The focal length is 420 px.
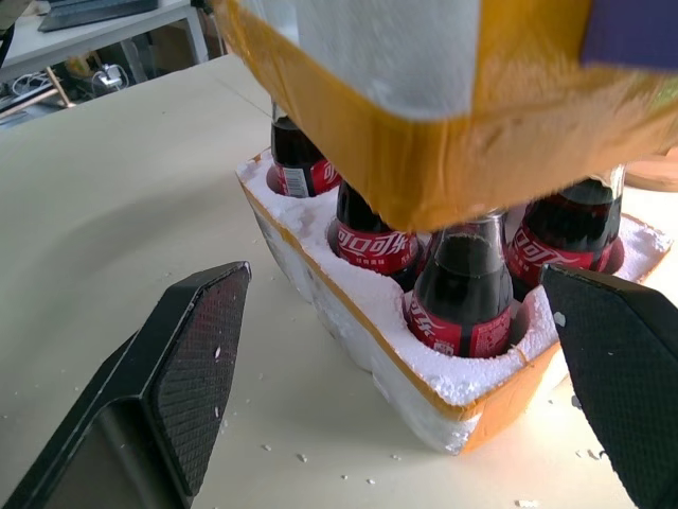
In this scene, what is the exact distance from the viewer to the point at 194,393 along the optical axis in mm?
69

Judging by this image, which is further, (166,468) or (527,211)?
(527,211)

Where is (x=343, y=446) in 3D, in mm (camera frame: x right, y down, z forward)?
(6, 120, 258)

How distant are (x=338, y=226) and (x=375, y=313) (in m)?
0.06

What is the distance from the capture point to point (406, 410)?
0.24 m

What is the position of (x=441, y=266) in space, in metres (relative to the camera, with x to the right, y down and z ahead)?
(0.045, 0.006, 0.178)

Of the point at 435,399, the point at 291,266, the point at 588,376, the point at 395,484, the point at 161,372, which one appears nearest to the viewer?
the point at 161,372

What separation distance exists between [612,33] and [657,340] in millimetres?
55

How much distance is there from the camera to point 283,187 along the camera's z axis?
303 millimetres

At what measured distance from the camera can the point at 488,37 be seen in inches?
2.95

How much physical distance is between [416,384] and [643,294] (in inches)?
5.20

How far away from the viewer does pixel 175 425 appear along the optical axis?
0.06 metres

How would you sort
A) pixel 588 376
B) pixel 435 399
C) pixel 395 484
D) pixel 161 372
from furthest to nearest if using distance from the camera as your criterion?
pixel 395 484 → pixel 435 399 → pixel 588 376 → pixel 161 372

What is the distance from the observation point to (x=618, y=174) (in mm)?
189

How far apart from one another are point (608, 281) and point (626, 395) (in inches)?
0.85

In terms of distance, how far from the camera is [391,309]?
0.21 m

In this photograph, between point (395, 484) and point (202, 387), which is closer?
point (202, 387)

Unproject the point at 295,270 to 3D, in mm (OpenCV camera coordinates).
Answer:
(-29, 14, 308)

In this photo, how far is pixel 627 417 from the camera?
0.07 m

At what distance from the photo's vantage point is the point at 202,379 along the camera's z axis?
7.3 centimetres

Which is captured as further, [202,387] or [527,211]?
[527,211]
